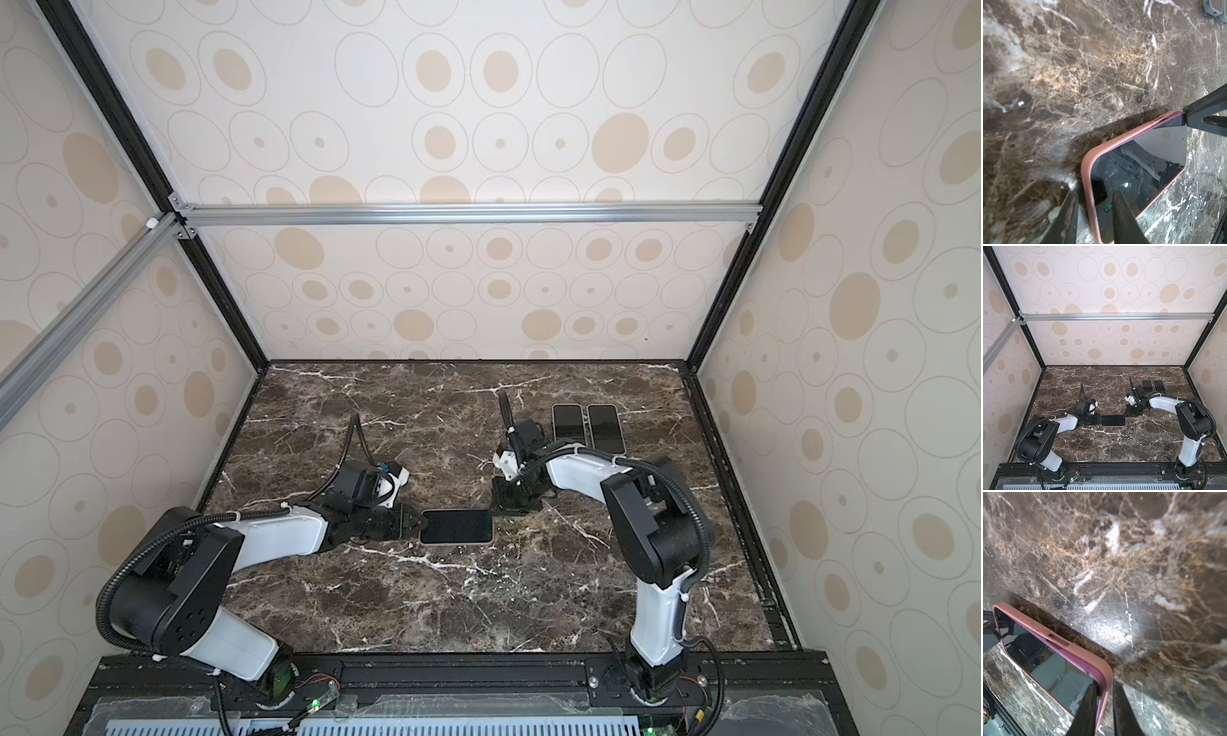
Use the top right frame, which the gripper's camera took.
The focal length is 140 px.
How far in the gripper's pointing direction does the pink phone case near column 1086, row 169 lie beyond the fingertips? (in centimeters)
0.8 cm.
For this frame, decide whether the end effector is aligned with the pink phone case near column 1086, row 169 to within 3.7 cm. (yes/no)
Yes.
